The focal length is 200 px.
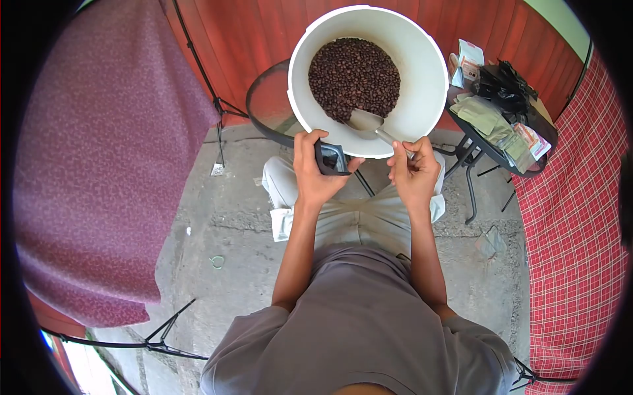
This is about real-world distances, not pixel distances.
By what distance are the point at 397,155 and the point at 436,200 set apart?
1.111 ft

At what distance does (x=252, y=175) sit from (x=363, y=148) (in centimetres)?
104.6

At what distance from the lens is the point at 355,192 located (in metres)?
1.147

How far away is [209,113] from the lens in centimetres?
100.5

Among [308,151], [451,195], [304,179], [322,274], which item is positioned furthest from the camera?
[451,195]

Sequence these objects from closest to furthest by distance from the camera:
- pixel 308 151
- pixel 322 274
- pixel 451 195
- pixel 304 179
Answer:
pixel 308 151, pixel 304 179, pixel 322 274, pixel 451 195

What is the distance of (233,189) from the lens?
46.96 inches

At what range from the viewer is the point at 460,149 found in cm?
80.4

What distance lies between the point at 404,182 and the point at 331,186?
11.5 centimetres

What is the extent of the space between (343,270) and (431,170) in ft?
0.753

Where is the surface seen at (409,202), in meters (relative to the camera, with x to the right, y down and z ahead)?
(0.129, 0.005, 0.285)

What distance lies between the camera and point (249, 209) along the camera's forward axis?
115.0 cm

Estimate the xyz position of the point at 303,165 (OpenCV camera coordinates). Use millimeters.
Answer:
(-30, -50, 299)

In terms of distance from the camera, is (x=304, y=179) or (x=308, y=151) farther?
(x=304, y=179)

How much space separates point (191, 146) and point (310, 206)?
945 millimetres

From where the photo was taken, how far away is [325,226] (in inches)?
18.94

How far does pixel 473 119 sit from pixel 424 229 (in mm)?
415

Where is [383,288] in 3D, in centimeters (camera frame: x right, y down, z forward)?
(10.5, 15.7, 32.0)

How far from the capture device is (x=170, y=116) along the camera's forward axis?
0.698 m

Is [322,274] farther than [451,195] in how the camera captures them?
No

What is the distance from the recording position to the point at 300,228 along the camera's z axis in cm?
34.9

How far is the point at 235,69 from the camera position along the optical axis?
1.015m
